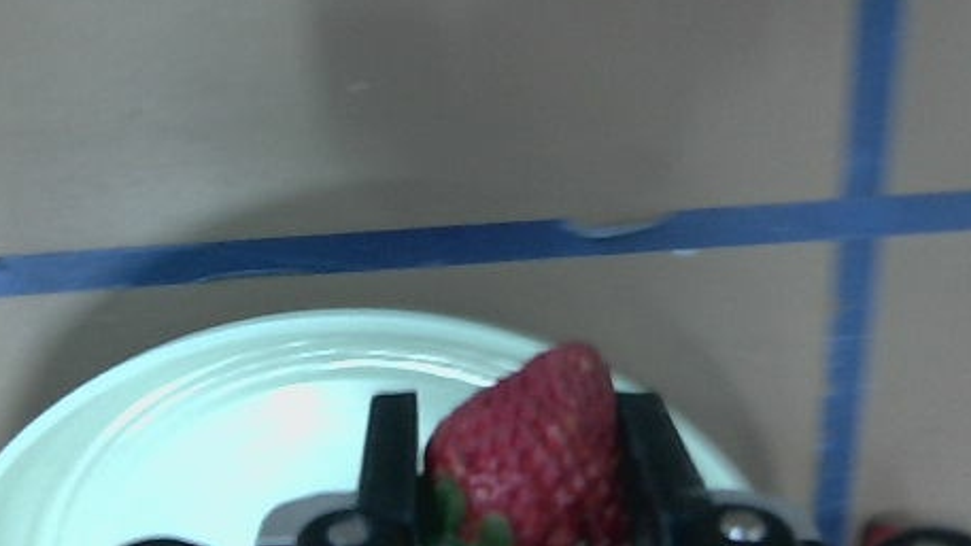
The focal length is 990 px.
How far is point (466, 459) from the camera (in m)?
0.128
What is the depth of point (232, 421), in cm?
23.0
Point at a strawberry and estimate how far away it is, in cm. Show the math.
Pixel: (523, 493)
Edges: (423, 476), (621, 476)
Size in the image = 621 - 423 = 198 px
Physical size ~ 2.6 cm
Depth = focal length * physical size / size in the image = 990 * 2.6 / 198 = 13.0 cm
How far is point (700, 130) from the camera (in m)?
0.214
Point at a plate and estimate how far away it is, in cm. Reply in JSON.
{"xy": [230, 421], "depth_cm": 23.0}
